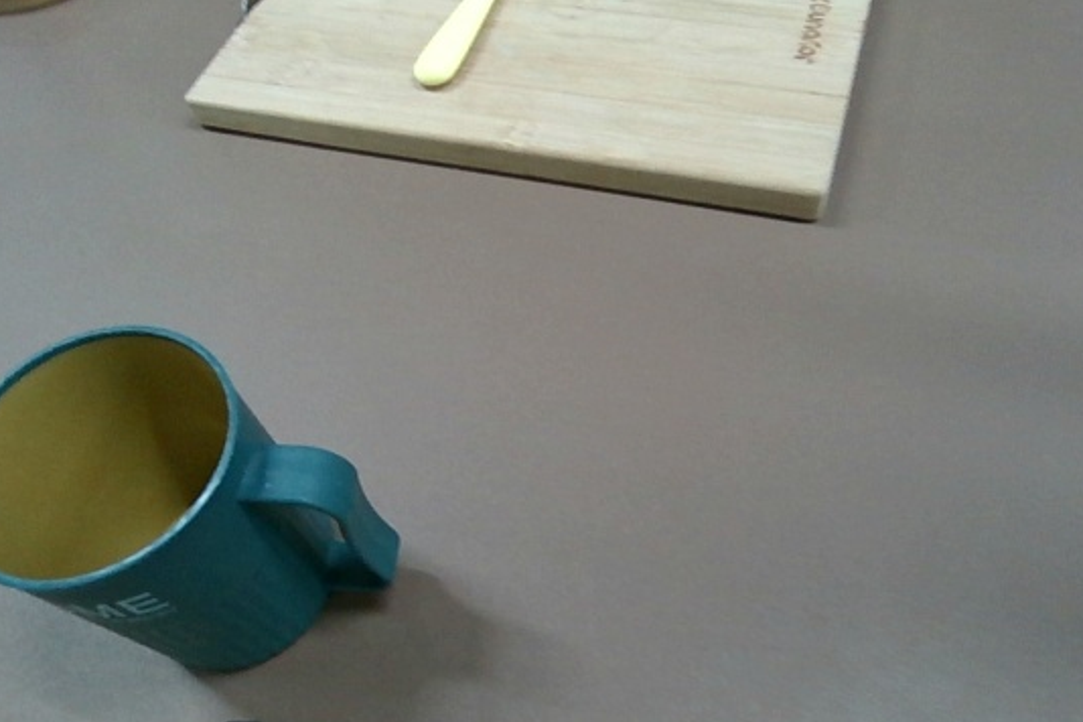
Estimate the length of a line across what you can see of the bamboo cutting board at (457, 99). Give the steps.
Physical size: about 33.2 cm
Edges: (187, 99), (848, 99)
Size in pixels = 848 - 187 = 661 px
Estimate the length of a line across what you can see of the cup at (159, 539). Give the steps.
Physical size: about 8.0 cm
Edges: (119, 631), (230, 379)
Size in pixels = sqrt((230 - 119)^2 + (631 - 379)^2) = 275 px
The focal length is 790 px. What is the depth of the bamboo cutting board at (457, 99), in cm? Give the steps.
Depth = focal length * physical size / size in pixels = 790 * 33.2 / 661 = 39.7 cm
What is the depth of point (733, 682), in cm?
26.1
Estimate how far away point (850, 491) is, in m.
0.29
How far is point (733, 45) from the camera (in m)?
0.39
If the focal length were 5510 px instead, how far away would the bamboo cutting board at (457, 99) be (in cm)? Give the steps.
Depth = focal length * physical size / size in pixels = 5510 * 33.2 / 661 = 276.8 cm
